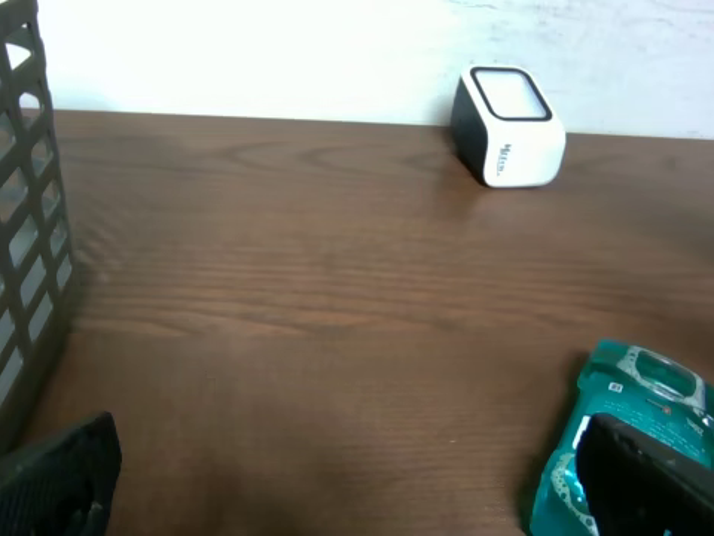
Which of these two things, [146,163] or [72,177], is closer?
[72,177]

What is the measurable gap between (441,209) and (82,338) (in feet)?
1.018

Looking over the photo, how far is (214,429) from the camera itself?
0.818ft

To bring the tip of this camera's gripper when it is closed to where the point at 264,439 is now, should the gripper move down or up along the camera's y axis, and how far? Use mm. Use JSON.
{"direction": "down", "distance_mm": 55}

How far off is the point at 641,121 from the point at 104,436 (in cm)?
73.8

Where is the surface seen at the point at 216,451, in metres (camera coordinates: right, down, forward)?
(-0.071, 0.092, 0.240)

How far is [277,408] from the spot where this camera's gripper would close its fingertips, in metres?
0.180

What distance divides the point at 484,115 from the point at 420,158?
8.8 centimetres

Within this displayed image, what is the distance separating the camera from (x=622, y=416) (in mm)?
239

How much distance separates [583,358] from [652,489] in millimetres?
272

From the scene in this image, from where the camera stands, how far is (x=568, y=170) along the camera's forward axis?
1.812 ft

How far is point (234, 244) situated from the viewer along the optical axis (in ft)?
1.221

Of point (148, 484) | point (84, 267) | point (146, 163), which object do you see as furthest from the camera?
point (146, 163)

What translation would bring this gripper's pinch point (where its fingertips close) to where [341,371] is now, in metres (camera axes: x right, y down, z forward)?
(-0.006, 0.028, 0.195)

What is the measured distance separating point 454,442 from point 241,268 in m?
0.190

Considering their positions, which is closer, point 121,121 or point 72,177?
point 72,177

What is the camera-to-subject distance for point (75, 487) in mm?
84

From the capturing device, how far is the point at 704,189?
0.556m

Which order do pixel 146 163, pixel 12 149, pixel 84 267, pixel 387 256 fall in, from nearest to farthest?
pixel 12 149, pixel 84 267, pixel 387 256, pixel 146 163

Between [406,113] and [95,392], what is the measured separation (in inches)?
18.35

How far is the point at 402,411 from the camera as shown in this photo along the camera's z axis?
27.3 centimetres

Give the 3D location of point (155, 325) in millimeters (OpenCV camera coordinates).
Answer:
(-127, 36, 300)

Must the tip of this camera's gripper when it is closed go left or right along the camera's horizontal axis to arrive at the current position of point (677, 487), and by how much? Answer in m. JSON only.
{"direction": "right", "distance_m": 0.048}

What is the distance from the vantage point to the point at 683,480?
0.068 metres

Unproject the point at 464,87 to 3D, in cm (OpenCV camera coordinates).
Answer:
(10.9, -18.4, 49.4)

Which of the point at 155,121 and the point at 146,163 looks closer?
the point at 146,163

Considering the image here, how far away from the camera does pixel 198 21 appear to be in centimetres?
49.5
